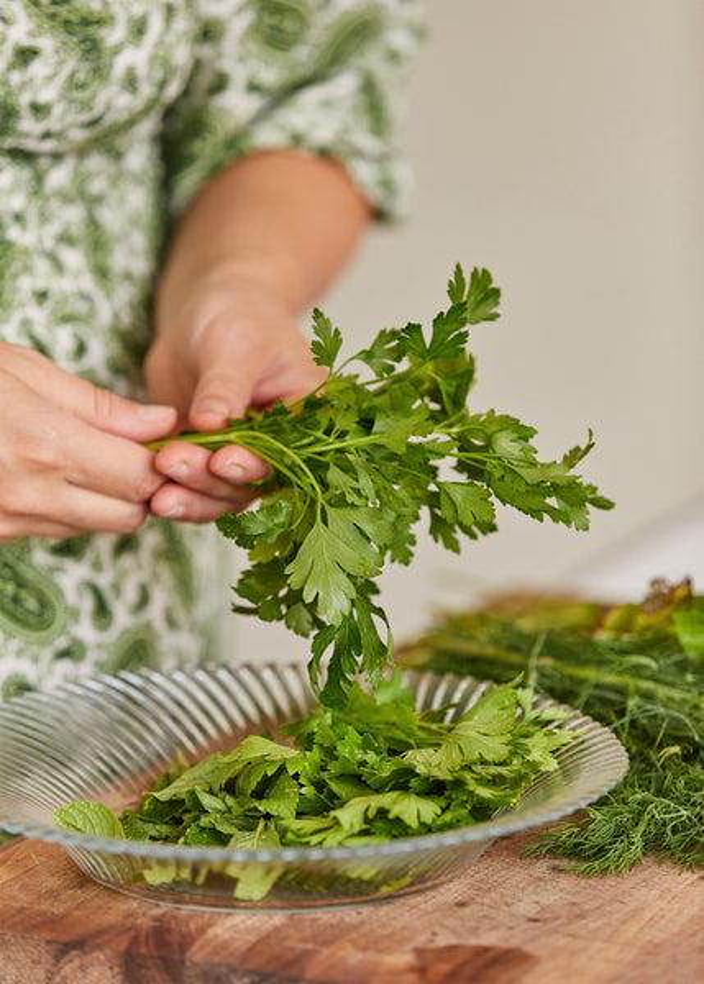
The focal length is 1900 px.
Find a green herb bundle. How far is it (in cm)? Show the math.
Position in the image: (381, 482)
Opposite edges: (266, 620), (499, 292)
Size in the image = √((499 - 266)² + (620 - 292)²) = 402 px
Real size ≈ 16.0 cm
Depth = focal length × real size / size in the image = 1900 × 16.0 / 402 = 75.6 cm
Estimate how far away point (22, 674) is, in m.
0.908
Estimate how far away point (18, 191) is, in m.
0.917
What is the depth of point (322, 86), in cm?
109.7
